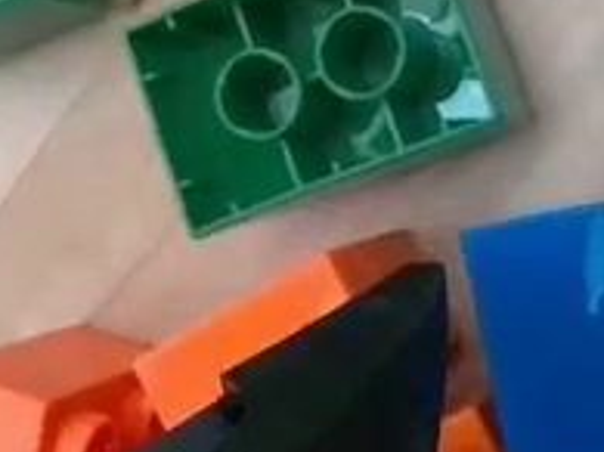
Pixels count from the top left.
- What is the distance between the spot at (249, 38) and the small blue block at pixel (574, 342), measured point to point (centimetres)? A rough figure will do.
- about 6 centimeters
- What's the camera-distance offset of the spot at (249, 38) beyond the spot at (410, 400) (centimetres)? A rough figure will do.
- about 6 centimeters
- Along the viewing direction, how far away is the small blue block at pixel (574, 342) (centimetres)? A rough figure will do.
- about 12 centimeters
